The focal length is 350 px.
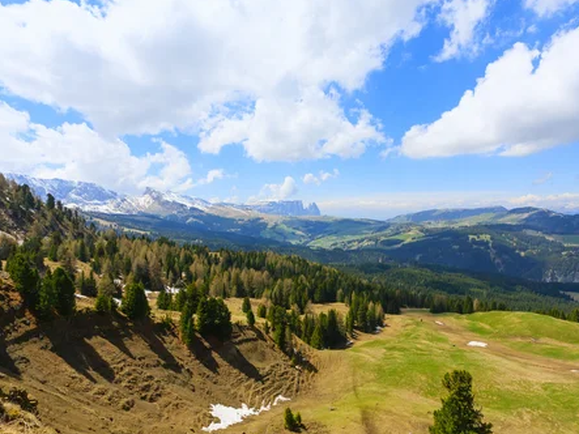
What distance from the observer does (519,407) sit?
54938 millimetres

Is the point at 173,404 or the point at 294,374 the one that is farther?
the point at 294,374

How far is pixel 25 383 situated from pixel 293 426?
32083 mm

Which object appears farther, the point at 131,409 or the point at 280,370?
the point at 280,370

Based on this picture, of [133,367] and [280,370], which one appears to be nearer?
[133,367]

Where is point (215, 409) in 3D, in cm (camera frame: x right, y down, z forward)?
(-1095, 2888, 5331)

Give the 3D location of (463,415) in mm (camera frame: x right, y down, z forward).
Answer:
(12309, 14021, 24277)

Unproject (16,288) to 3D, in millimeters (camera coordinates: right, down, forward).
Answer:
(-39791, 10553, 53844)

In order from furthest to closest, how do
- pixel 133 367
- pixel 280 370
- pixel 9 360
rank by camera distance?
pixel 280 370, pixel 133 367, pixel 9 360

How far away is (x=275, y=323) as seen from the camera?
256ft

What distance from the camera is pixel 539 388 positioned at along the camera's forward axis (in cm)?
5989

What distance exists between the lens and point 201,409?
5199 centimetres

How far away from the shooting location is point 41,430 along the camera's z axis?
78.8 feet

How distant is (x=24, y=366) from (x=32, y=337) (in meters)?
4.97

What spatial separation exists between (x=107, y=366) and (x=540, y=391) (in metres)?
70.2

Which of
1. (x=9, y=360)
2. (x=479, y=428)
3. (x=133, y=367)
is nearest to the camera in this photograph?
(x=479, y=428)

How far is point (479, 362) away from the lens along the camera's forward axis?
71.8 m

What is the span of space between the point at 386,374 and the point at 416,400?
1062 centimetres

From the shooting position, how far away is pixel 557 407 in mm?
54045

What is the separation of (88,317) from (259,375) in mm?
30167

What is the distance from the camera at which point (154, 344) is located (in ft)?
196

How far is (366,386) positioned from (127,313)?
44434mm

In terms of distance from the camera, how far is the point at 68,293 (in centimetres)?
5412
